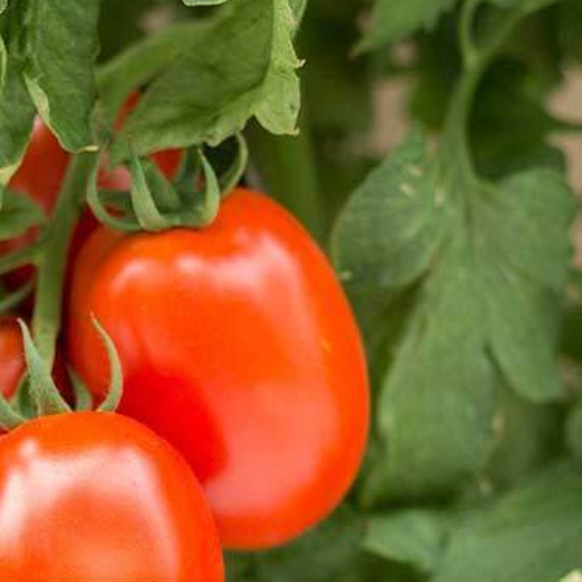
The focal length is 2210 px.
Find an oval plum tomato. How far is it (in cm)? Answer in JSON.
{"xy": [234, 359], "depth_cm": 40.8}
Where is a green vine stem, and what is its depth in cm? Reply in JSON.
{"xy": [58, 254], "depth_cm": 43.7}
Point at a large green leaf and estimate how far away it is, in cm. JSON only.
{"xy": [457, 304], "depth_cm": 47.7}
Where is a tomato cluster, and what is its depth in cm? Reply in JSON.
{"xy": [106, 531], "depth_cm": 38.4}
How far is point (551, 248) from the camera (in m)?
0.483
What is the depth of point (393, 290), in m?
0.486
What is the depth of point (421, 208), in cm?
47.3
